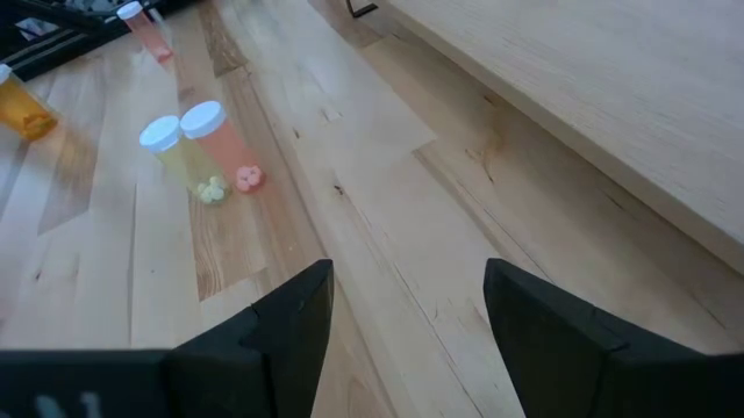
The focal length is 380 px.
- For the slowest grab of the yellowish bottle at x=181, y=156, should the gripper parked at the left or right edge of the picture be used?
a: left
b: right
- b
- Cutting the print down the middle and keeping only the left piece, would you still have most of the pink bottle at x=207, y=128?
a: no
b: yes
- b
